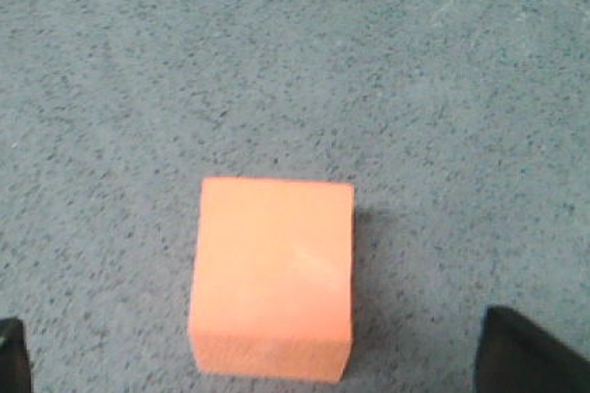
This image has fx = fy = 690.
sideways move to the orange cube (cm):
0.4 right
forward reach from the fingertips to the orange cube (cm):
12.8
